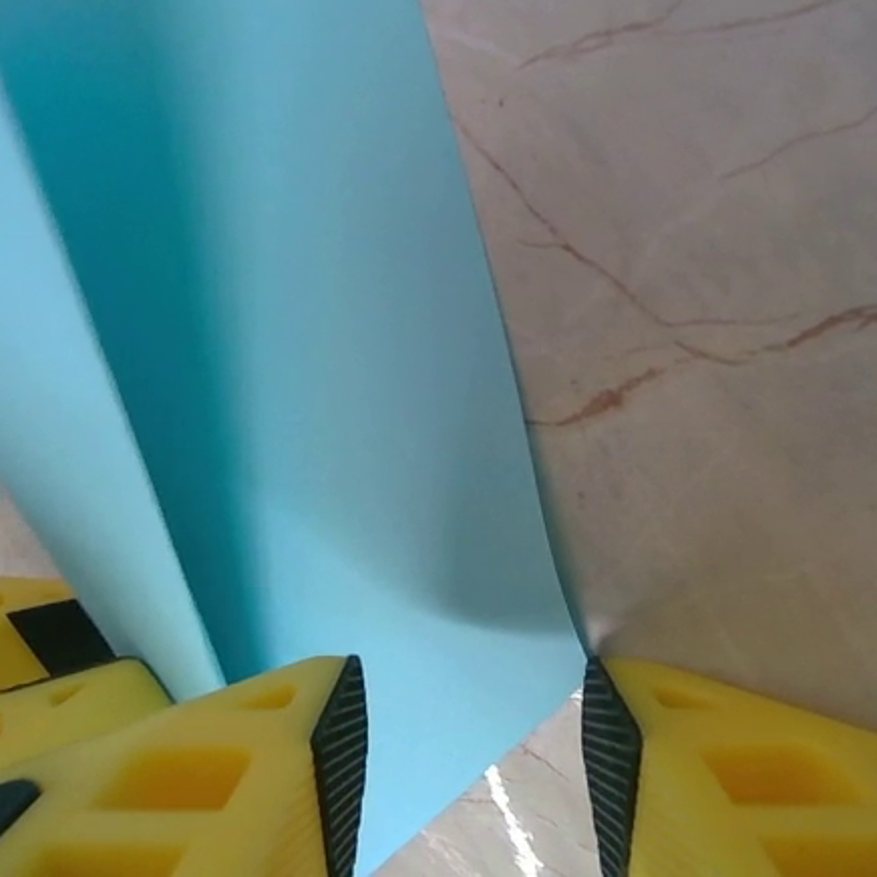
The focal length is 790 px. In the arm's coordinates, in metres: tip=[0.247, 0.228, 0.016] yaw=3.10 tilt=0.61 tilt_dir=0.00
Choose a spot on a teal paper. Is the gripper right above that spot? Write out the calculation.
Teal paper: at (226, 111)
Spot straight below the gripper: (512, 649)
Offset right in the image ≈ -0.038 m
Offset up in the image ≈ 0.061 m
Image right, in the arm's axes = (cos(yaw), sin(yaw)) = (cos(3.10), sin(3.10)) = (-0.999, 0.042)
Image up, in the arm's axes = (-sin(yaw), cos(yaw)) = (-0.042, -0.999)
Move = offset right * image right + offset up * image up = -0.038 * (-0.999, 0.042) + 0.061 * (-0.042, -0.999) = (0.035, -0.063) m
Goal = tip + move = (0.247, 0.228) + (0.035, -0.063) = (0.282, 0.165) m
Length of the move = sqrt(0.035^2 + (-0.063)^2) = 0.072 m
Lined up (within 0.02 m)? 0.072 >= 0.02, so no
